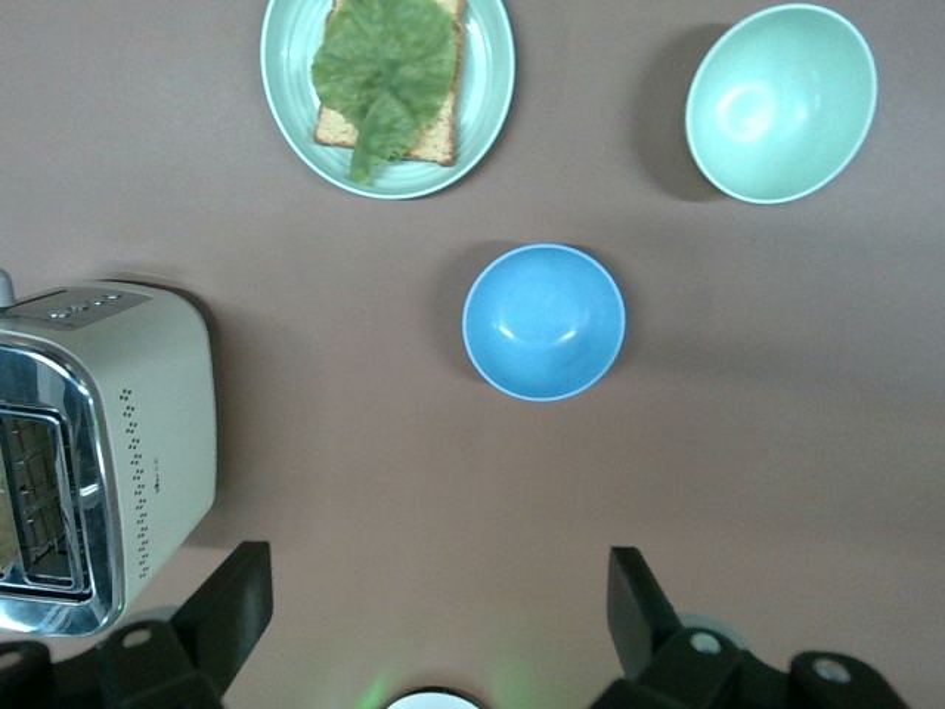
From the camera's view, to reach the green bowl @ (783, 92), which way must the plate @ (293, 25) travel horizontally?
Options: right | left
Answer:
right
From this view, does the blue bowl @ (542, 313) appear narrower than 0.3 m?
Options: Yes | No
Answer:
Yes
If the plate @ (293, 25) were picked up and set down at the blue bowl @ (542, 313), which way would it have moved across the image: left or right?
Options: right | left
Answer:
right
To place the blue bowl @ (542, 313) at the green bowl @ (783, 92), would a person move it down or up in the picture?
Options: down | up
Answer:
up
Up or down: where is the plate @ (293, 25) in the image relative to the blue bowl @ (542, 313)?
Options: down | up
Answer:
up
